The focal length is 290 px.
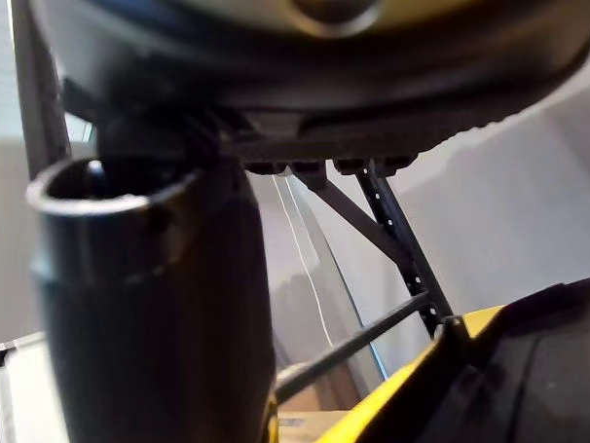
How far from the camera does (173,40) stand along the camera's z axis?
0.049 m

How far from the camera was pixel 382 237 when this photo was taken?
1.801ft

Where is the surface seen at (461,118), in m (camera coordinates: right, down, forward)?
(0.036, -0.022, 0.062)

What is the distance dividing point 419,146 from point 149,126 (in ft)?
0.204

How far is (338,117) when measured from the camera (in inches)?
2.36

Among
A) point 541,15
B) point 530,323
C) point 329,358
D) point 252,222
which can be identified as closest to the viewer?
point 541,15

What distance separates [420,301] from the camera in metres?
0.520

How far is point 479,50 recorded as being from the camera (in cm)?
4.9

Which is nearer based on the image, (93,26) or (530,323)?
(93,26)

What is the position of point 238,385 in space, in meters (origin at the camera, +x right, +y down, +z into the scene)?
(-0.012, 0.035, 0.064)

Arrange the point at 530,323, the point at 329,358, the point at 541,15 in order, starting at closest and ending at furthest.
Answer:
the point at 541,15 → the point at 530,323 → the point at 329,358

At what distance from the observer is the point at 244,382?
6.6 centimetres

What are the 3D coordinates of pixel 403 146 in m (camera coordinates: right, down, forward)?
(0.028, -0.019, 0.075)

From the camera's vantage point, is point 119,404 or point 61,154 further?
point 61,154

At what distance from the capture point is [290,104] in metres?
0.057

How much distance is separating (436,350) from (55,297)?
0.217m

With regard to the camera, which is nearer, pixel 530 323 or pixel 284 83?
pixel 284 83

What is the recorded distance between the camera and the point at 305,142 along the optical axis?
0.067 meters

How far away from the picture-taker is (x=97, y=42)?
51 millimetres

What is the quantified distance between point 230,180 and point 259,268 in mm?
22

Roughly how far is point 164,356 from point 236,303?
1.7 cm

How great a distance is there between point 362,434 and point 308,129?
6.84 inches
